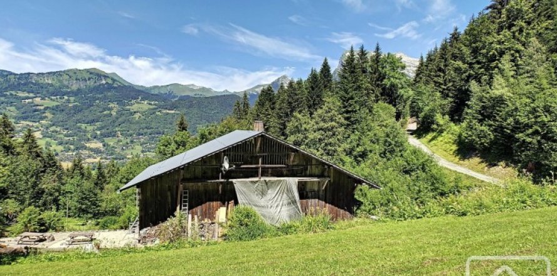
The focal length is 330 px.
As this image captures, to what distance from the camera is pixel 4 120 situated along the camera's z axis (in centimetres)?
7819

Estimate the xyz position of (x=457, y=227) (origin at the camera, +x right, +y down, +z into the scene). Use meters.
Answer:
(6.61, 3.31, 12.16)

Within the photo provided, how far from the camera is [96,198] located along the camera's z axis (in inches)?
2989

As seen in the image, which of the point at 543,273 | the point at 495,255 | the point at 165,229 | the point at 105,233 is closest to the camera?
the point at 543,273

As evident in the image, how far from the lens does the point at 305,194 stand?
22512mm

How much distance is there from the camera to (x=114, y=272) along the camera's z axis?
11043 millimetres

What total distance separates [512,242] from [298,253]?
19.9ft

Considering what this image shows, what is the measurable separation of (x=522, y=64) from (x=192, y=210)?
143 feet

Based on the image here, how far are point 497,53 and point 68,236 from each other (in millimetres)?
56922

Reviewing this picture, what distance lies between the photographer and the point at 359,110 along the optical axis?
56.4m

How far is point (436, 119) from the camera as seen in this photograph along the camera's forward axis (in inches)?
2076

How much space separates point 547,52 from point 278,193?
45.6 metres

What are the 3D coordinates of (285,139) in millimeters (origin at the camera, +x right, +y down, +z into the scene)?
(1441, 246, 65625)

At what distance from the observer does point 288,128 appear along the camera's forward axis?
59.1 m

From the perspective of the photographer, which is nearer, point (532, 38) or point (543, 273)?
point (543, 273)

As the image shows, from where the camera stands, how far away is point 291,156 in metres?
22.1

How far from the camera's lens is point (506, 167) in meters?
35.6

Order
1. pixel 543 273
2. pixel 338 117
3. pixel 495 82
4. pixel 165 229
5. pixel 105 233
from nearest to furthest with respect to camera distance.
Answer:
pixel 543 273
pixel 165 229
pixel 105 233
pixel 495 82
pixel 338 117

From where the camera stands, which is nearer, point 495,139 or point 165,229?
point 165,229

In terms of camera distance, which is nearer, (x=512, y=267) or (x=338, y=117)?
(x=512, y=267)

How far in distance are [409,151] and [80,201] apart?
234 ft

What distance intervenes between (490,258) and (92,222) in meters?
70.8

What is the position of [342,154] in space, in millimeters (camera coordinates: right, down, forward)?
(9646, 2537, 49403)
